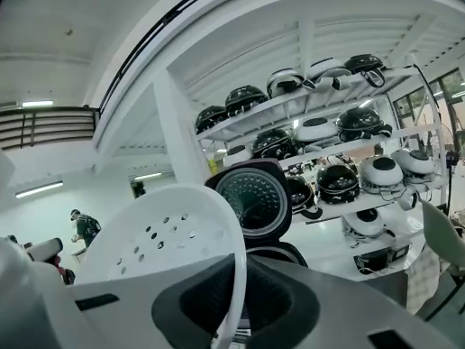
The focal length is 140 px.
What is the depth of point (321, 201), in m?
1.03
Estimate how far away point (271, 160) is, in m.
0.36
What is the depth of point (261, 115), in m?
1.04
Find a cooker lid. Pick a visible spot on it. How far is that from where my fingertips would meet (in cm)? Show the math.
Where the fingertips would meet: at (230, 253), depth: about 10.7 cm
Cooker lid: at (255, 193), depth: about 41.6 cm
Forward = object depth - fingertip depth = 41.6 - 10.7 = 30.9 cm
Right of the fingertips: about 5.7 cm
Down from the fingertips: about -4.0 cm
Distance = sqrt(forward^2 + right^2 + down^2) = sqrt(30.9^2 + 5.7^2 + (-4.0)^2) = 31.7 cm
